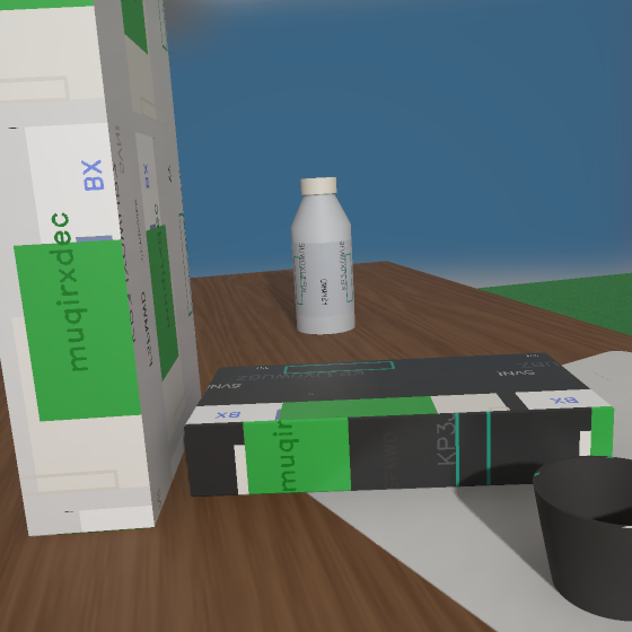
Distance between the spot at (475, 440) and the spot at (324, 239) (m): 0.295
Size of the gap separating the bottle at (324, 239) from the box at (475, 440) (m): 0.199
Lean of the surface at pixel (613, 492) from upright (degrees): 11
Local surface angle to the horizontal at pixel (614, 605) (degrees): 79
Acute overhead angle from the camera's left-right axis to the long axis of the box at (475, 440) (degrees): 1
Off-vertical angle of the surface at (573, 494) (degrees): 11
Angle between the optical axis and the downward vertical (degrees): 78
